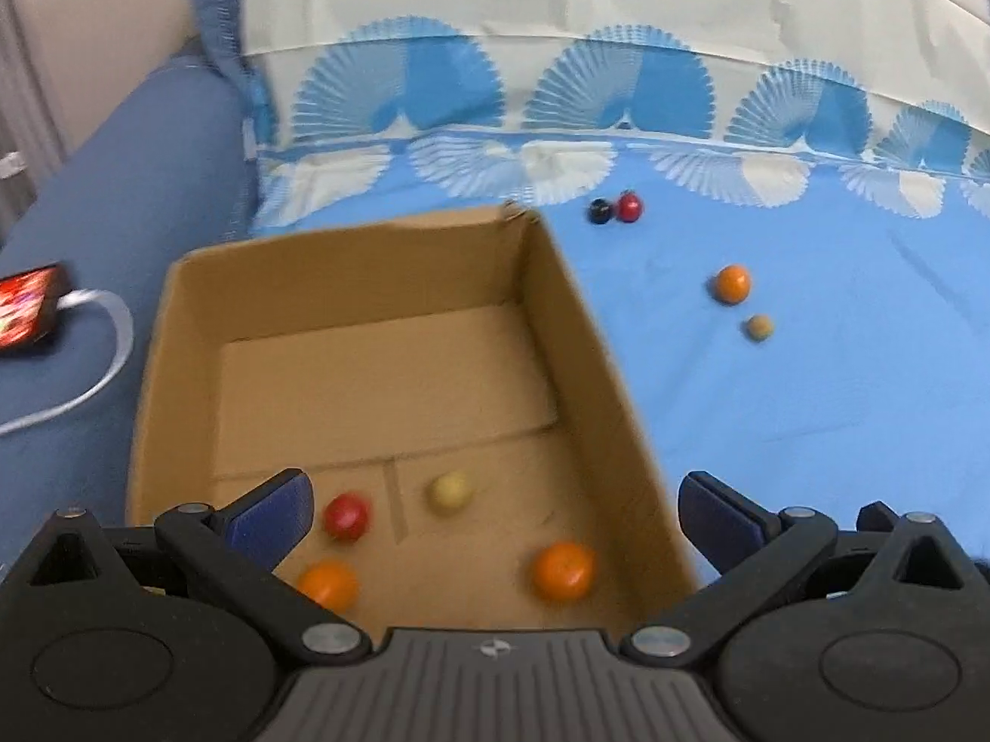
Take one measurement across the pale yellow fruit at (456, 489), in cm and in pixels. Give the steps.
Real size ≈ 3.2 cm
Edges: (429, 503), (471, 482)
Size in the image = sqrt((471 - 429)^2 + (503 - 482)^2) = 47 px
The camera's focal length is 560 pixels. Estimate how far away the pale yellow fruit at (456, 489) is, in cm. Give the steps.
Distance = focal length * real size / size in the image = 560 * 3.2 / 47 = 38.1 cm
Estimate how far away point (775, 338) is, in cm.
51.1
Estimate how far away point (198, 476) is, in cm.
34.4
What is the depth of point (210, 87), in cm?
56.2
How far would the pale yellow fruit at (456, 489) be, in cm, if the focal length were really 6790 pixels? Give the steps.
Distance = focal length * real size / size in the image = 6790 * 3.2 / 47 = 462.3 cm
